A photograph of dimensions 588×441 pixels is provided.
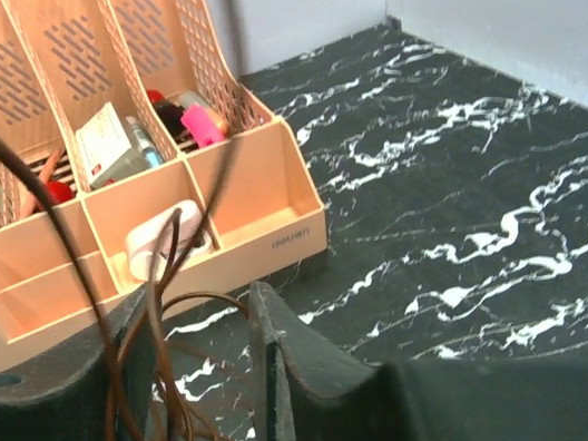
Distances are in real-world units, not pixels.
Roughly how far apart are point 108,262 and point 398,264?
0.213 metres

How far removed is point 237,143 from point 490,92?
311 millimetres

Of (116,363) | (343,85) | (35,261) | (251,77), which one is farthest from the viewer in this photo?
(251,77)

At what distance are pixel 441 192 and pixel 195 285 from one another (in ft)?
0.736

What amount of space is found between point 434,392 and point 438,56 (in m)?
0.639

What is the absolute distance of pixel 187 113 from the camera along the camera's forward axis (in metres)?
0.520

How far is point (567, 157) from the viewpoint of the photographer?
44.9 centimetres

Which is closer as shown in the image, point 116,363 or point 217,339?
point 116,363

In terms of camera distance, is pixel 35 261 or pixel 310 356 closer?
pixel 310 356

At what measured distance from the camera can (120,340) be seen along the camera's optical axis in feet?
0.301

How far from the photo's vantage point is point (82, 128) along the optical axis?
0.508m

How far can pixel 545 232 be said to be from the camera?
0.386m

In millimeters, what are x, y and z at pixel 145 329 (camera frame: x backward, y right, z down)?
(-117, -37, 27)

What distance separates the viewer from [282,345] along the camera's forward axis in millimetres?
91

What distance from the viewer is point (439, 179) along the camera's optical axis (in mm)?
444

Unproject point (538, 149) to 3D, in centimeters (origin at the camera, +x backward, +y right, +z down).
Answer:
(-46.0, 21.3, -6.2)

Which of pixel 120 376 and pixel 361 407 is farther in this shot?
pixel 120 376

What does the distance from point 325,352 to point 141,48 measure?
533 mm

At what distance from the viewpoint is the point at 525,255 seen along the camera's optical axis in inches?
14.62

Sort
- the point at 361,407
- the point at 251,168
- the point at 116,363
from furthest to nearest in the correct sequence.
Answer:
the point at 251,168
the point at 116,363
the point at 361,407

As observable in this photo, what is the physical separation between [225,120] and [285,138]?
0.161m

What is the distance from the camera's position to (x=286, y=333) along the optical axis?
0.322 ft

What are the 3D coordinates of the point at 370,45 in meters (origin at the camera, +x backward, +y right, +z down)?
(-0.666, 0.098, -0.232)
